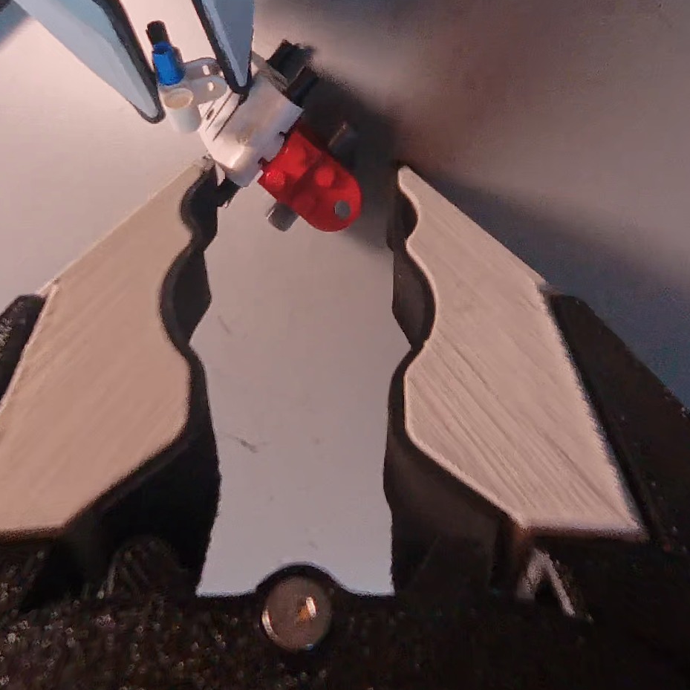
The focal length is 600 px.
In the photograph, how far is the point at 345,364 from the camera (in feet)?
0.569

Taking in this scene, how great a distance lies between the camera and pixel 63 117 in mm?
203

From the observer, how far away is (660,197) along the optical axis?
0.417 feet

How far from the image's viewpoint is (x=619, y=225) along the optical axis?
13.2 cm

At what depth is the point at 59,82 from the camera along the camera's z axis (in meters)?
0.200

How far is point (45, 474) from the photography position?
0.070 metres

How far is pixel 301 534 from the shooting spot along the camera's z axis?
19.5cm

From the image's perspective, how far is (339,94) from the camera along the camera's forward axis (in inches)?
6.03

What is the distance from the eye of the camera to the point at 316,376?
179 mm
